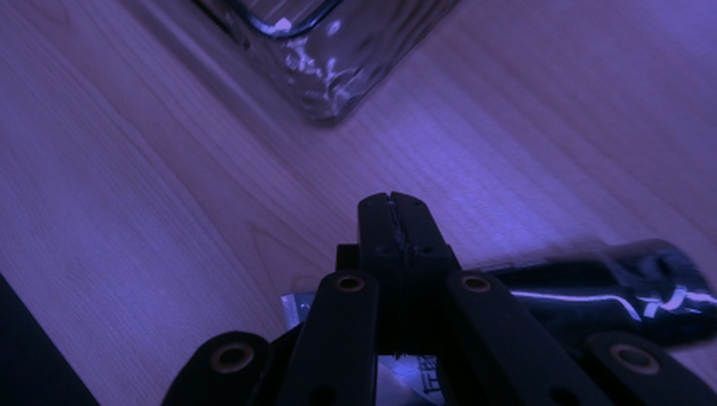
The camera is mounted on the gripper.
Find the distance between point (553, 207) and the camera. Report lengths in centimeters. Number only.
15.6
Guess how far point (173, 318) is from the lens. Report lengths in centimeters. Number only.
16.2
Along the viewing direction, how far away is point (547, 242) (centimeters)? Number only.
15.5
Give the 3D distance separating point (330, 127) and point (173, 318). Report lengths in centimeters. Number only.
11.0
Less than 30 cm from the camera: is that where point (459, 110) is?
Yes
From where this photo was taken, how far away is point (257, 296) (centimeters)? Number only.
16.0
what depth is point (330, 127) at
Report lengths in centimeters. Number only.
16.7
